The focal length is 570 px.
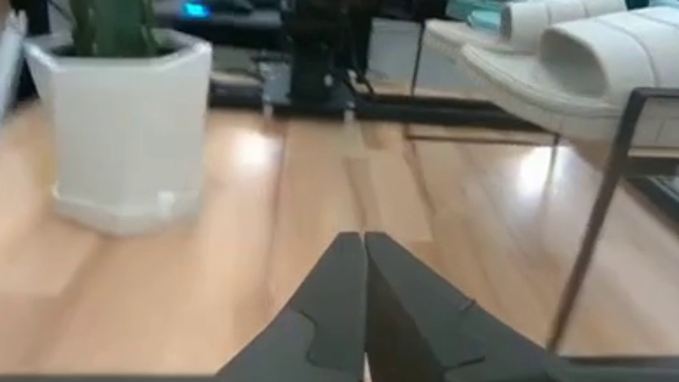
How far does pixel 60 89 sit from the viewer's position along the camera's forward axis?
15.46 inches

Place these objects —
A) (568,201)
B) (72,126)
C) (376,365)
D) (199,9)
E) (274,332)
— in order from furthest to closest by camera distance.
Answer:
(199,9) > (568,201) > (72,126) > (376,365) > (274,332)

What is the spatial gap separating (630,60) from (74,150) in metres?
0.377

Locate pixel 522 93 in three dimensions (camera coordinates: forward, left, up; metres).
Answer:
(0.305, -0.098, 0.053)

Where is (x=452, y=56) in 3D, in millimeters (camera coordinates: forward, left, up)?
(391, -78, 93)

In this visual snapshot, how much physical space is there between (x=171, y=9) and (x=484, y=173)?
718mm

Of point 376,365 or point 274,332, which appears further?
point 376,365

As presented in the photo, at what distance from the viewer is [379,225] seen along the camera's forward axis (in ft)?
1.672

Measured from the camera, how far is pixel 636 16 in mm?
332

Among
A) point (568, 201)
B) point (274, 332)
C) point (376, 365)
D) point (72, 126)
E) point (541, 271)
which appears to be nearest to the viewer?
point (274, 332)

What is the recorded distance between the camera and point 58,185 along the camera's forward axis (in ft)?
1.477

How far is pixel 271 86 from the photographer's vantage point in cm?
77.9

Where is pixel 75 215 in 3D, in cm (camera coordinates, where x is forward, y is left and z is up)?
(45.5, 21.5, -2.0)

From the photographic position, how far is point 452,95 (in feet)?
2.775

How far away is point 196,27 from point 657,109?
91.5cm

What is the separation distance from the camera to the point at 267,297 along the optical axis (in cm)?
40.1

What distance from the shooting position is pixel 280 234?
480mm

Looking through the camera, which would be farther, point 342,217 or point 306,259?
point 342,217

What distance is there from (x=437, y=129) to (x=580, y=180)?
19.5 cm

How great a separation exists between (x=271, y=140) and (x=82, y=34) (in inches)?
11.43

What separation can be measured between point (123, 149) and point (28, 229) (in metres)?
0.110

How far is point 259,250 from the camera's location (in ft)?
1.488

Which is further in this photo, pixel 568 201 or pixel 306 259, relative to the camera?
pixel 568 201
